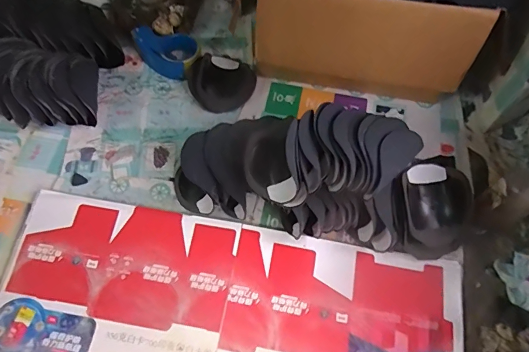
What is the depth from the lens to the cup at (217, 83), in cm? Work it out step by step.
Opposite edges: (187, 80), (257, 80)
Physical size across the line of sight ≈ 15.4 cm
Size in pixels = 257 − 187 = 70 px
Focal length ≈ 410 px
Depth = focal length × physical size ÷ size in pixels = 410 × 15.4 ÷ 70 = 90.2 cm
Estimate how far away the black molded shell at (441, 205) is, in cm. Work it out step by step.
Opposite edges: (434, 163), (434, 259)
Physical size across the line of sight ≈ 16.7 cm
Size in pixels = 259 − 163 = 96 px
Depth = focal length × physical size ÷ size in pixels = 410 × 16.7 ÷ 96 = 71.3 cm
